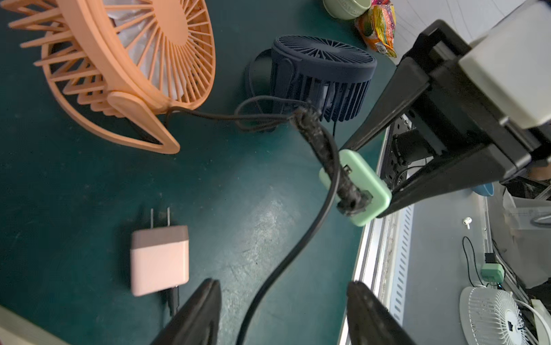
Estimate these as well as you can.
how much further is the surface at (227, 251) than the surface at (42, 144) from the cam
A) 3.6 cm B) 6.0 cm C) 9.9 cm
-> B
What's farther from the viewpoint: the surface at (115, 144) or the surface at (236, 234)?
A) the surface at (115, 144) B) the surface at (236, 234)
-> B
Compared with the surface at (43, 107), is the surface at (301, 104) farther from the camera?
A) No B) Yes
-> B
